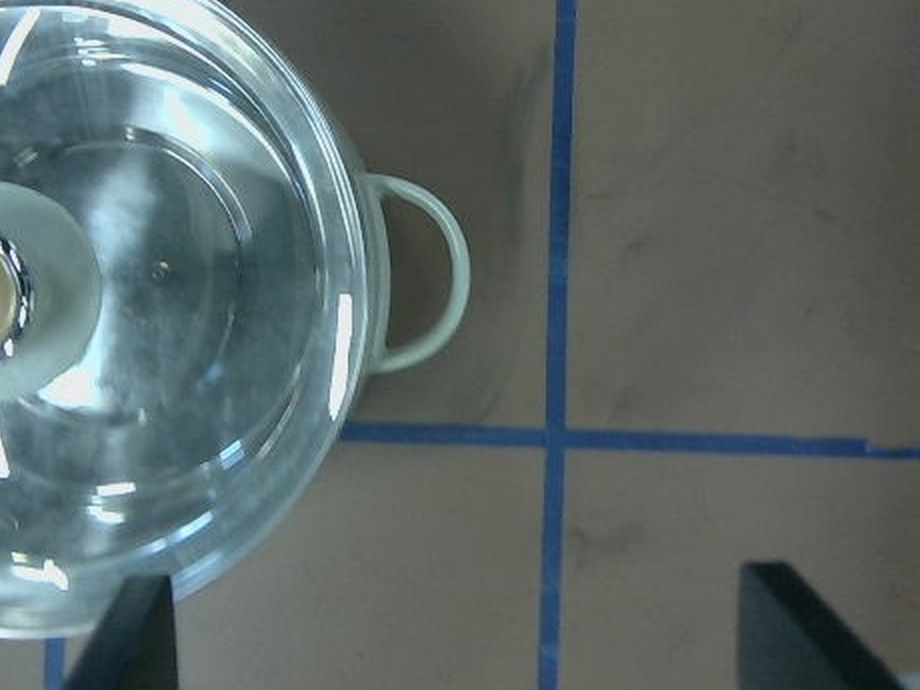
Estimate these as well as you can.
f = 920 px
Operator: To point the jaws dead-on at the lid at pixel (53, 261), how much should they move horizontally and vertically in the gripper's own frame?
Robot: 11.2 cm left, 4.3 cm up
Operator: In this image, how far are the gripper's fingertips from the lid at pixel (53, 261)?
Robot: about 17.3 cm
